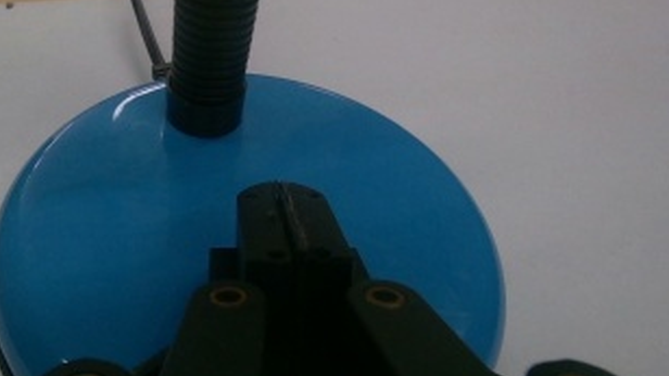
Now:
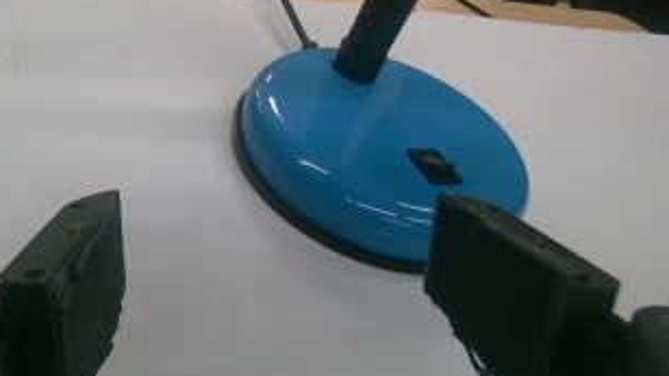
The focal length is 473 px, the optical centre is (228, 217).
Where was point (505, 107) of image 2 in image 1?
[478, 108]
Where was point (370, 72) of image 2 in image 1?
[222, 118]
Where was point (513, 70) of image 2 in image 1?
[490, 43]
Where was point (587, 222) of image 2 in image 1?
[624, 311]
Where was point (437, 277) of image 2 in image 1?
out of view
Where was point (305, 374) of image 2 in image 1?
out of view
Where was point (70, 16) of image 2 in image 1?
out of view
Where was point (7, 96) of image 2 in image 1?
out of view
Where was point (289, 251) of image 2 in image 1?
out of view
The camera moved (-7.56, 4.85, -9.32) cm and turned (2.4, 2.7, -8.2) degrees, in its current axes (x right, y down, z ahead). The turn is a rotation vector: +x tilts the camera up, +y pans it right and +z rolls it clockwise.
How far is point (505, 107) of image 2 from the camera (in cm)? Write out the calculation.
Match in image 1: (478, 108)
Lens distortion: small
Without the rotation = (478, 108) rotated by (-2.4, -2.7, 8.2) degrees = (460, 165)
Shift in y = 165 - 107 = 58 px
Pixels from centre = 165 - 217 = -52 px
Depth = (focal length * move down - pixels from centre * move ahead) / shift = (473 * 4.85 - (-52) * (-9.32)) / 58 = (2294.05 - 484.64) / 58 = 1809.41 / 58 = 31.2 cm
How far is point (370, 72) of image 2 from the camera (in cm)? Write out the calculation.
Match in image 1: (222, 118)
Lens distortion: small
Without the rotation = (222, 118) rotated by (-2.4, -2.7, 8.2) degrees = (213, 137)
Shift in x = 213 - 370 = -157 px
Pixels from centre = 213 - 228 = -15 px
Depth = (focal length * move right - pixels from centre * move ahead) / shift = (473 * (-7.56) - (-15) * (-9.32)) / (-157) = (-3575.88 - 139.8) / (-157) = -3715.68 / (-157) = 23.7 cm
